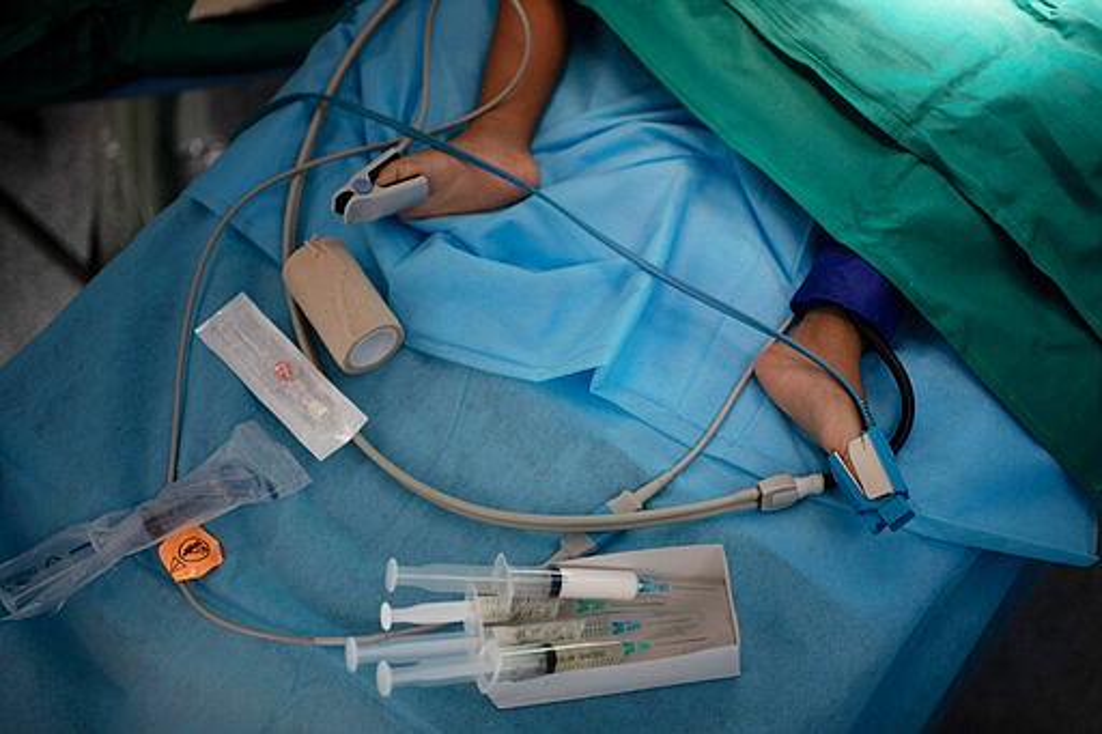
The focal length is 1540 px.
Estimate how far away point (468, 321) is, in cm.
87.4
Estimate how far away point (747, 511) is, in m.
0.824
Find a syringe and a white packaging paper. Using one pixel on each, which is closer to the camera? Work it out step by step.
Syringe: at (521, 633), depth ≈ 76.5 cm
White packaging paper: at (280, 377), depth ≈ 87.1 cm
Depths: 76.5 < 87.1
Answer: syringe
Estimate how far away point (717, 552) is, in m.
0.801
